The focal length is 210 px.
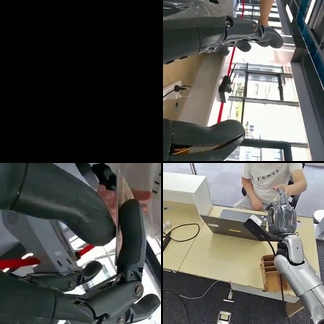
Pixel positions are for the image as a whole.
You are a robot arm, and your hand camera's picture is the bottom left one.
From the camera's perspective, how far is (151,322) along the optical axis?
3528 mm

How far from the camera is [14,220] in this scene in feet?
4.791

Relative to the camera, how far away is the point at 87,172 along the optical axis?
39.22 inches

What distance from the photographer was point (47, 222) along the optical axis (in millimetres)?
1545

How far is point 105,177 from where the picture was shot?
117.9cm

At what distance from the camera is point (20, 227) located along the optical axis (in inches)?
56.30

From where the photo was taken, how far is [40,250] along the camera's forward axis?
1.353 meters

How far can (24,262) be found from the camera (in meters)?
1.312
